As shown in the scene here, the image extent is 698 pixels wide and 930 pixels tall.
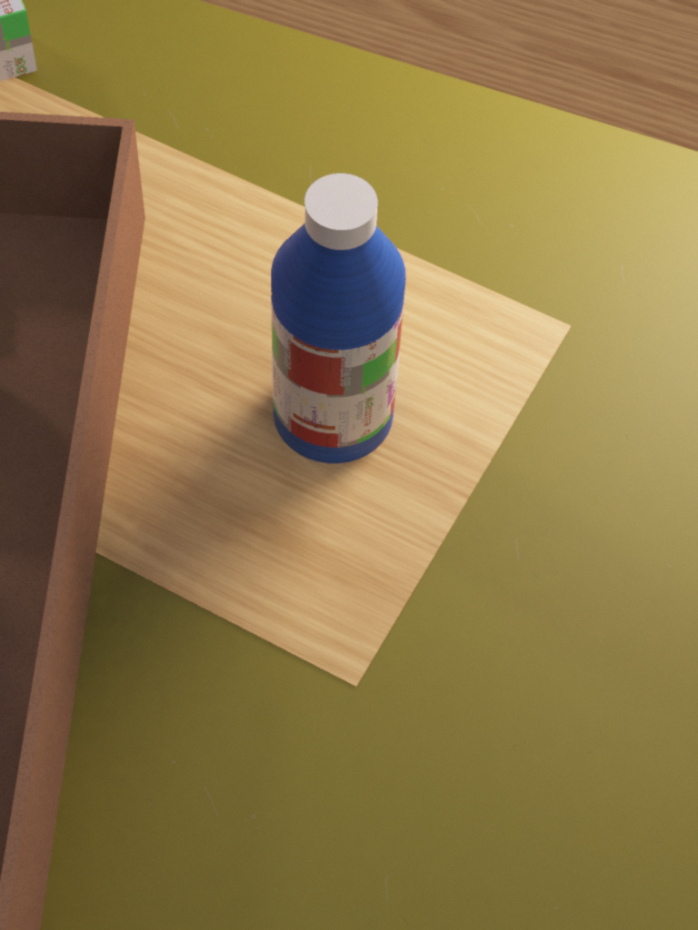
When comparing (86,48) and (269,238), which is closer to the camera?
(269,238)

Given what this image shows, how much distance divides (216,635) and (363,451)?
117mm

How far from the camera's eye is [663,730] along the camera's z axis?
2.519 feet

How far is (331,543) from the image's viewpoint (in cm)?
81.1

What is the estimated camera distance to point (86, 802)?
0.743 metres

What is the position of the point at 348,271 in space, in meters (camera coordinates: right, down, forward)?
(0.000, -0.081, 0.726)

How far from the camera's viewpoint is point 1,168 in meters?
0.874

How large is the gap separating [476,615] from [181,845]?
17.1 cm

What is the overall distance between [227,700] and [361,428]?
0.142 metres

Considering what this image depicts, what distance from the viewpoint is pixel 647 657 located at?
0.786 m

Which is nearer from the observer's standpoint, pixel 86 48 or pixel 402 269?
pixel 402 269

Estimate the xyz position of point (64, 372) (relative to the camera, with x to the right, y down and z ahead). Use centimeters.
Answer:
(-14.0, -4.5, 85.3)

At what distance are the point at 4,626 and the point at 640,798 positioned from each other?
0.293m

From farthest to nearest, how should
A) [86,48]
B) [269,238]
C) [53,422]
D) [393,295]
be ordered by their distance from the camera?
[86,48]
[269,238]
[53,422]
[393,295]

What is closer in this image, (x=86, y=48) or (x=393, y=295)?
(x=393, y=295)

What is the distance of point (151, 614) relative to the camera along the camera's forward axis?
79.0 centimetres

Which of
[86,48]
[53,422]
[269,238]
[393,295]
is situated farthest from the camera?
[86,48]

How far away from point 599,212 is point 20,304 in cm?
30.7

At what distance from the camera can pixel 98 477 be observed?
0.800m

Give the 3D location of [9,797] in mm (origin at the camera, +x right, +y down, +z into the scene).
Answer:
(-145, 142, 739)

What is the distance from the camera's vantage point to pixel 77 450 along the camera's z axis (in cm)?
74.6

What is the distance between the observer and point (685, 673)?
30.81 inches

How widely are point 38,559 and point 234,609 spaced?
0.307ft
